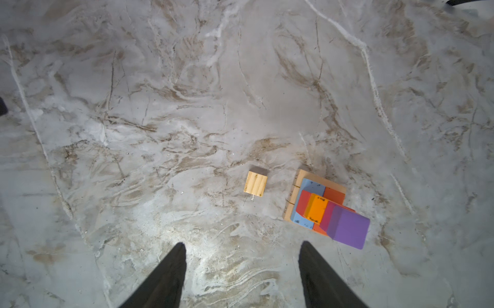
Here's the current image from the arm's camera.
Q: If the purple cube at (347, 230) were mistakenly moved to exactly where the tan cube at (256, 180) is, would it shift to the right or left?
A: left
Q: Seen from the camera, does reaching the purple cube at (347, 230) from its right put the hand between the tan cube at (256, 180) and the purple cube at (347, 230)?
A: no
